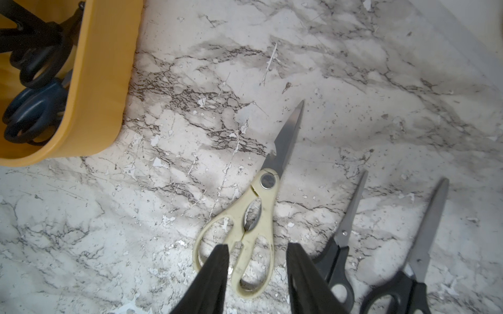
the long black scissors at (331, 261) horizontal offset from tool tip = 8 centimeters right.
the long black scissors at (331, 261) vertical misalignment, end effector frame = 8 centimeters down.
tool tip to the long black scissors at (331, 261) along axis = 5 centimeters.
